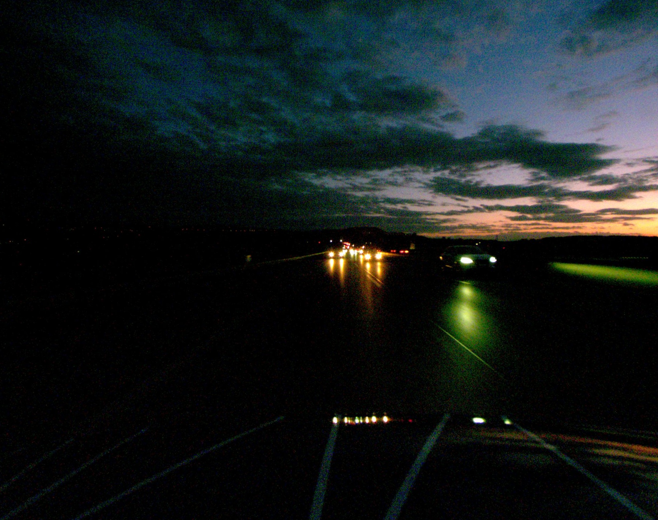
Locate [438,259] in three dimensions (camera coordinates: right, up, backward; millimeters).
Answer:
(7032, 81, -20491)

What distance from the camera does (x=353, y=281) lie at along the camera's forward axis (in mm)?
16720

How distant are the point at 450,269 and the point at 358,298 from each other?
10.3 m

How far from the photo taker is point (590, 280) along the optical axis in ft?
39.1

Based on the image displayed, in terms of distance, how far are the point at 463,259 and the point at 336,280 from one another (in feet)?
25.7

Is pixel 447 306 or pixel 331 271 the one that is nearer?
pixel 447 306

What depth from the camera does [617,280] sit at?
10.8 metres

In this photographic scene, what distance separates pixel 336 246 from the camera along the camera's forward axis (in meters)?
60.4

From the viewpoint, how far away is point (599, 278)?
456 inches

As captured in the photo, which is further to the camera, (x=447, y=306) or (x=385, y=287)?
(x=385, y=287)

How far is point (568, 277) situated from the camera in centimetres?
1315

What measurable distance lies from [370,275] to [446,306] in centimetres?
1114

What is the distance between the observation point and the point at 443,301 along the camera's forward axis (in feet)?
32.4

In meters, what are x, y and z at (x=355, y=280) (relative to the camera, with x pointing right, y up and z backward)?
(1.39, -1.08, -17.18)

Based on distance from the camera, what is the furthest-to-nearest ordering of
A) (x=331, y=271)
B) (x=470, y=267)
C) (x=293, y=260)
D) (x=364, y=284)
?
(x=293, y=260), (x=331, y=271), (x=470, y=267), (x=364, y=284)

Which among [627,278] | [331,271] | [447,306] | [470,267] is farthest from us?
[331,271]

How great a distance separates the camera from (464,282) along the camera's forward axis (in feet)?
47.1

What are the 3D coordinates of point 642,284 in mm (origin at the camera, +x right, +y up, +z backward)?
(9896, -784, -9861)

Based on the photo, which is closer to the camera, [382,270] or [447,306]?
[447,306]

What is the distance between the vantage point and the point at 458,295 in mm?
10709

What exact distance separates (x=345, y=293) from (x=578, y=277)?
9.35 m

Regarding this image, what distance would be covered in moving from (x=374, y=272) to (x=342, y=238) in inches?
1605

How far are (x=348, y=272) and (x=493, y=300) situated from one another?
1421cm
